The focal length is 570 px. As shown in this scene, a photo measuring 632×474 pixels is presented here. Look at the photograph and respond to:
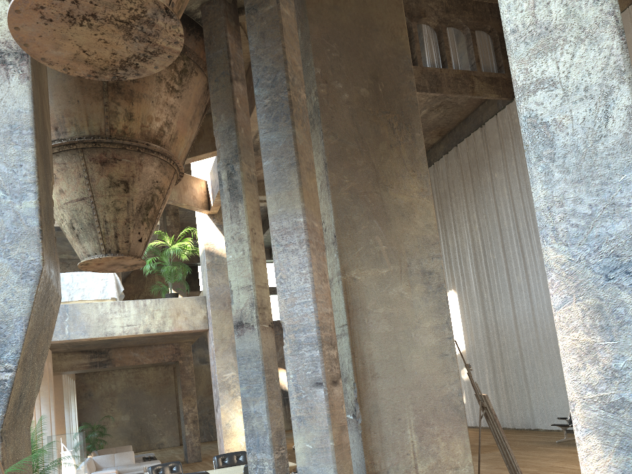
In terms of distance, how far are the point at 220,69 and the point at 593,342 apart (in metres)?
5.88

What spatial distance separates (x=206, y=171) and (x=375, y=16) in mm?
6986

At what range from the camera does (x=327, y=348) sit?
426 cm

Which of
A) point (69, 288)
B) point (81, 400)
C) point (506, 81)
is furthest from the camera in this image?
point (81, 400)

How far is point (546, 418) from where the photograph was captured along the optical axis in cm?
1421

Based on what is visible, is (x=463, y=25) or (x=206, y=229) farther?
(x=463, y=25)

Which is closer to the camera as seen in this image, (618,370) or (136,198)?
(618,370)

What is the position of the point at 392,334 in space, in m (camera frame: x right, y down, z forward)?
(0.71, 0.90, 5.22)

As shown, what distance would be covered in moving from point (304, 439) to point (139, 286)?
24.7m

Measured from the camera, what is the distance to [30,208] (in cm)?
433

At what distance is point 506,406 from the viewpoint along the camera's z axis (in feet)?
51.6

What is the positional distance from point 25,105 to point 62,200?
8.42 ft

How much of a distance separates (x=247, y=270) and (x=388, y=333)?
1768 mm

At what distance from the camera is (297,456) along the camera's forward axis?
4.07m

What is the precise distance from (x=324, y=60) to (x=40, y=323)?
3548mm

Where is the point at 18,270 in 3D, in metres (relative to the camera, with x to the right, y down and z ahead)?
(-2.17, 0.25, 4.18)

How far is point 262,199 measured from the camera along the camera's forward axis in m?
21.1

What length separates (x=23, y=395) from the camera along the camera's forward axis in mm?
4408

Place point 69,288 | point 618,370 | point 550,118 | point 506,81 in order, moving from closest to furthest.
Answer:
point 618,370 < point 550,118 < point 69,288 < point 506,81

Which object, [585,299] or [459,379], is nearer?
[585,299]

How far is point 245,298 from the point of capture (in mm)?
6075

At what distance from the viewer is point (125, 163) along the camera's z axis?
6945mm

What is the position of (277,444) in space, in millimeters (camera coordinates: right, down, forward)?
(-400, 2144, 5719)
